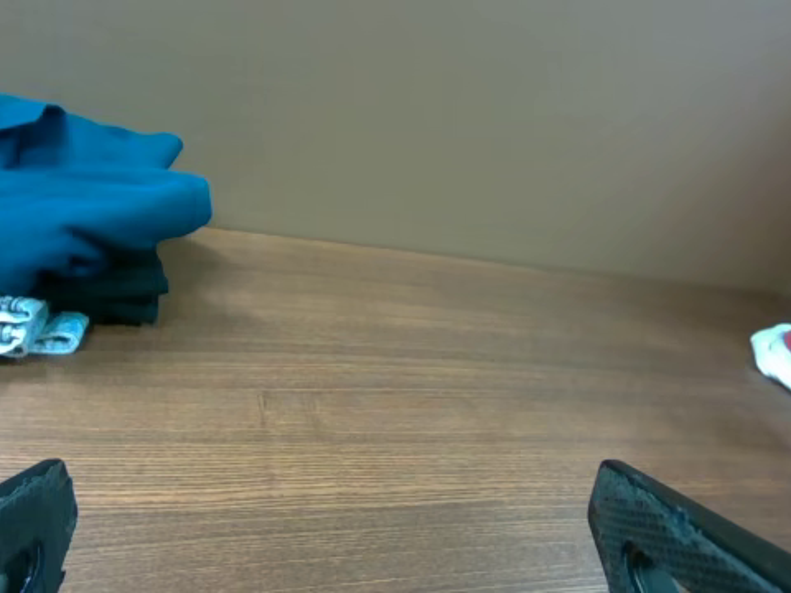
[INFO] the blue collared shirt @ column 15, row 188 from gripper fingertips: 0.356 meters
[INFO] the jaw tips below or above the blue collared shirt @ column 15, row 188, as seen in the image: below
